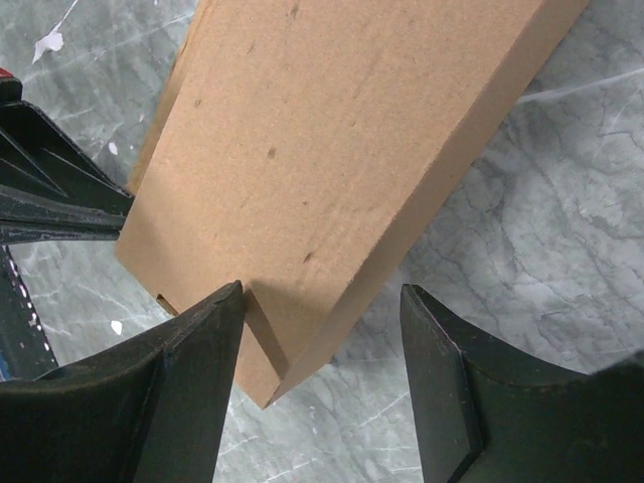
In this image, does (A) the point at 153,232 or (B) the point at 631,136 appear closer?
(B) the point at 631,136

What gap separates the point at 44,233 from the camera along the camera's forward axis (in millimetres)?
187

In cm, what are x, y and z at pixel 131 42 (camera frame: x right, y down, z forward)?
(-10.2, -10.6, 23.6)

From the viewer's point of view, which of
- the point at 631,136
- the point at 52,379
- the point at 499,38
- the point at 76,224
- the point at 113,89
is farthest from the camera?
the point at 113,89

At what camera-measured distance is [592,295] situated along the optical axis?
14.7 centimetres

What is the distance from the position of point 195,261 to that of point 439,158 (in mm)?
94

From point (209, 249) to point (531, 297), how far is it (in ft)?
0.388

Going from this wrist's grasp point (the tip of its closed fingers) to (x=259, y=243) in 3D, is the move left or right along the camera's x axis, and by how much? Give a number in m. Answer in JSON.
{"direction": "left", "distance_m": 0.021}

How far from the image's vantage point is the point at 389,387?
18.8cm

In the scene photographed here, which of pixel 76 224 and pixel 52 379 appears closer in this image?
pixel 52 379

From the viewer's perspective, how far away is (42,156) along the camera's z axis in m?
0.202

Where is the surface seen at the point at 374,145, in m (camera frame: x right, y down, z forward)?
(0.015, -0.028, 0.125)

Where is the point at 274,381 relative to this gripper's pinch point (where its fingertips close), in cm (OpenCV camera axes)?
(-1.7, 3.0, 0.2)

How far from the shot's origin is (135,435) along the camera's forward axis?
0.071 meters

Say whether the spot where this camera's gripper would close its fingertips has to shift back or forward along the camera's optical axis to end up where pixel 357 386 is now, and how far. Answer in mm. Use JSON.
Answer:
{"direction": "forward", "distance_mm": 46}

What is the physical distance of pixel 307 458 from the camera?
213mm

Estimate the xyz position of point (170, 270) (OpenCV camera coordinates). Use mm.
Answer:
(-57, 11, 168)

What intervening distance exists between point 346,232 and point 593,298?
3.58 inches

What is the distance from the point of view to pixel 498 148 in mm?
156

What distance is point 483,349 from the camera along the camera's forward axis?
0.085m

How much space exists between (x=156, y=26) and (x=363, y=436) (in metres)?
0.226

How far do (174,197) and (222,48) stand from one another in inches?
2.16

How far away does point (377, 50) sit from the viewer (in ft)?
0.397

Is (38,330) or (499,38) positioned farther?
(38,330)

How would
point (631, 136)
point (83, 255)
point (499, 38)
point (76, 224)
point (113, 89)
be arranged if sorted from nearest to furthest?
point (499, 38), point (631, 136), point (76, 224), point (113, 89), point (83, 255)

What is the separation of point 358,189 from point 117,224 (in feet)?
0.405

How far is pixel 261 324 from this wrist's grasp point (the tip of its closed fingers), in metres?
0.024
